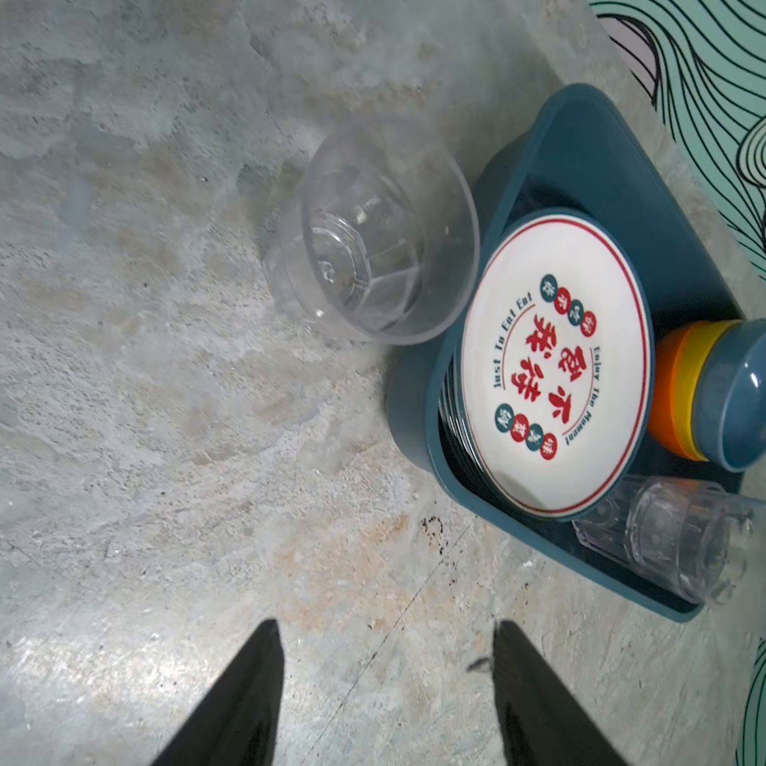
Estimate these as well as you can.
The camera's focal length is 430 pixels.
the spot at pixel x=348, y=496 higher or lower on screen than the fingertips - Higher.
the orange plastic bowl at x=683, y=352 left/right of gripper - Right.
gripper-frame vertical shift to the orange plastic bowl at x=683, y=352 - Down: 3.9 centimetres.
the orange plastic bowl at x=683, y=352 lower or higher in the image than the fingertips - Higher.
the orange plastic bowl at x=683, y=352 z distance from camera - 34.4 centimetres.
